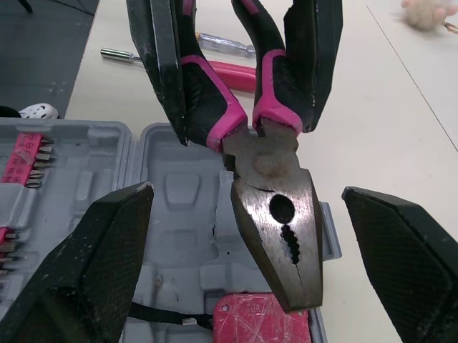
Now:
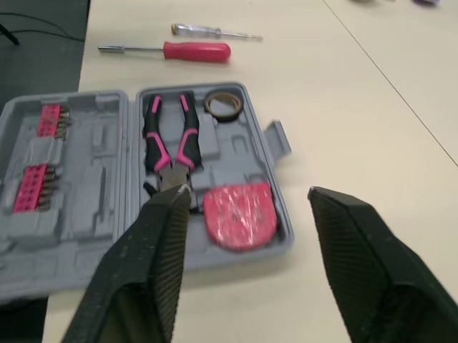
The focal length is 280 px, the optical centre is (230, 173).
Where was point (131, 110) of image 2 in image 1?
[132, 153]
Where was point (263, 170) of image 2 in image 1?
hidden
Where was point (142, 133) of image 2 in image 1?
hidden
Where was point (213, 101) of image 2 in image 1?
hidden
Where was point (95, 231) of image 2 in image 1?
out of view
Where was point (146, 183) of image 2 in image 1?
hidden
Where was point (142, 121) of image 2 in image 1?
[144, 171]
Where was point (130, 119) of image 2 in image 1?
[129, 168]
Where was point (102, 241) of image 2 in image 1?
out of view
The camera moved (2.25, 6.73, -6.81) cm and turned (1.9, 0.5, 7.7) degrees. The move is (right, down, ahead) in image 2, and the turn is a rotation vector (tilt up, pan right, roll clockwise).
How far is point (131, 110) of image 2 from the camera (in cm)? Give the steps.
In image 1: (132, 153)
Lens distortion: small
With the camera's turn undone = (132, 153) rotated by (-1.9, -0.5, -7.7) degrees = (128, 176)
Disparity in y = 176 − 110 = 66 px
Pixels from centre = 176 − 173 = 3 px
Depth = (focal length × move down − pixels from centre × move ahead) / disparity = (280 × 6.73 − 3 × (-6.81)) / 66 = (1884.4 − (-20.43)) / 66 = 1904.83 / 66 = 28.9 cm
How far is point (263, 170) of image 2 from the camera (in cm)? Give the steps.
In image 1: hidden, so can't triangulate
Estimated depth ≈ 25.6 cm
